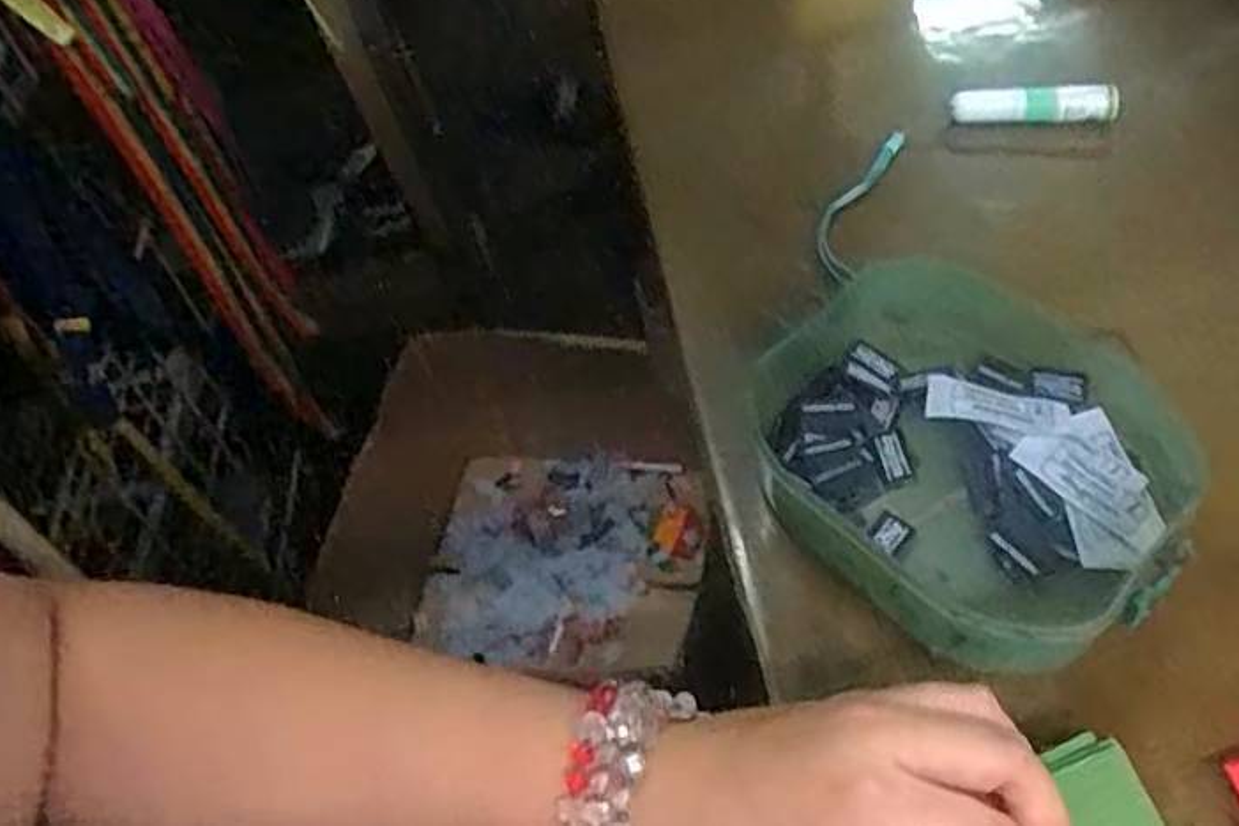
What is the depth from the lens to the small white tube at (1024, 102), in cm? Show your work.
Edges: (948, 106), (1121, 104)
Actual span across the view ≈ 9.2 cm
Apparent span = √((1121 − 948)² + (106 − 104)²) = 173 px
Focal length ≈ 990 px
Depth = focal length × actual span / apparent span = 990 × 9.2 / 173 = 52.6 cm
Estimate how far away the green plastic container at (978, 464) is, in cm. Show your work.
Edges: (805, 317), (1150, 608)
Actual span across the view ≈ 17.8 cm
Apparent span = √((1150 − 805)² + (608 − 317)²) = 451 px
Depth = focal length × actual span / apparent span = 990 × 17.8 / 451 = 39.1 cm
